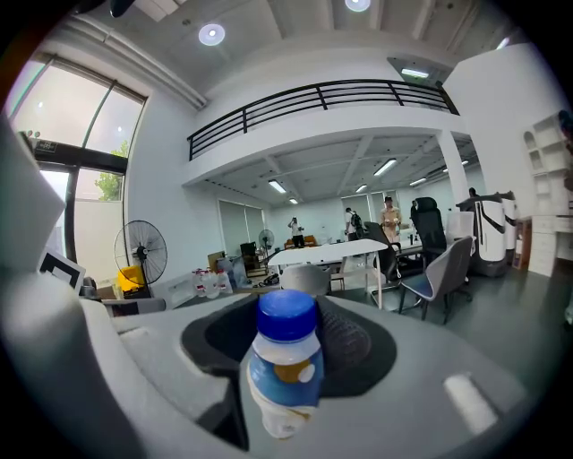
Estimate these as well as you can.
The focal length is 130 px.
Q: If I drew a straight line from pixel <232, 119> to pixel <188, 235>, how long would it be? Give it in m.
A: About 2.724 m
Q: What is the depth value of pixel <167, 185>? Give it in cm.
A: About 218.3 cm
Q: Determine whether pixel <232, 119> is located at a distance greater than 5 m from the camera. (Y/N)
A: N
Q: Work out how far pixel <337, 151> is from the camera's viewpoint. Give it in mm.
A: About 2884 mm
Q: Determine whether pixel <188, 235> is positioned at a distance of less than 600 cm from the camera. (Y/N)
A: Y
